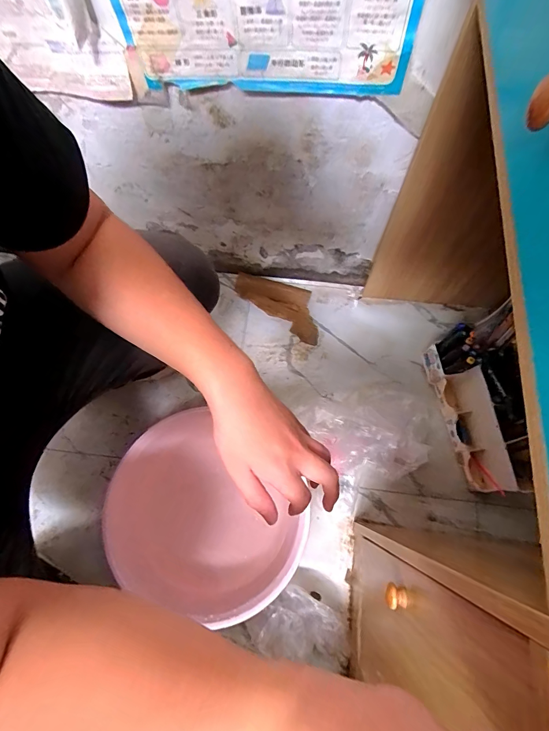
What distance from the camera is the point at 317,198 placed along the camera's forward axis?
660mm

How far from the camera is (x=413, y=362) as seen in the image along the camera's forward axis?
2.693 feet

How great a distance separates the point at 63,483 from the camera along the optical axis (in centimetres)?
76.2

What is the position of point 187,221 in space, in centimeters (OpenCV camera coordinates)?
(-18.7, -31.0, 75.6)

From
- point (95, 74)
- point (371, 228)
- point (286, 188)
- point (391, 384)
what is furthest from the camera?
point (391, 384)

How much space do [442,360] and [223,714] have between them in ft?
2.260

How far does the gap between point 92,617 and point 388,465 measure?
1.886ft

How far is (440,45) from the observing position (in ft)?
1.470

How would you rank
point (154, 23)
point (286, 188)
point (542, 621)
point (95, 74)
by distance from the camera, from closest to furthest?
point (542, 621)
point (154, 23)
point (95, 74)
point (286, 188)

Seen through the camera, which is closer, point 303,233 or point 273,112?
point 273,112

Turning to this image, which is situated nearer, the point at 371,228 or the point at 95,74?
the point at 95,74

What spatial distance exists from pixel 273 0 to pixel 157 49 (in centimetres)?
16.0

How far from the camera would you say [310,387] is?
828mm

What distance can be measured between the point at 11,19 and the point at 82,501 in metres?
0.786

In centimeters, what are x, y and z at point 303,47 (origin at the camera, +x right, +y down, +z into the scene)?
(3.5, -39.5, 43.6)

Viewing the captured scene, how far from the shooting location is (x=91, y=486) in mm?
766

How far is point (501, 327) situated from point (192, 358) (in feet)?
2.256

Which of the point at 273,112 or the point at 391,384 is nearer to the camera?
the point at 273,112

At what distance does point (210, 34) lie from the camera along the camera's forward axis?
0.432m

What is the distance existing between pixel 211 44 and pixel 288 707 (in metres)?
0.643

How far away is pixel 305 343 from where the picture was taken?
2.834 ft

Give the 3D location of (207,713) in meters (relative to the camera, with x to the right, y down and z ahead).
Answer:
(-0.036, 0.188, 0.189)

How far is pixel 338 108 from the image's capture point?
1.641ft
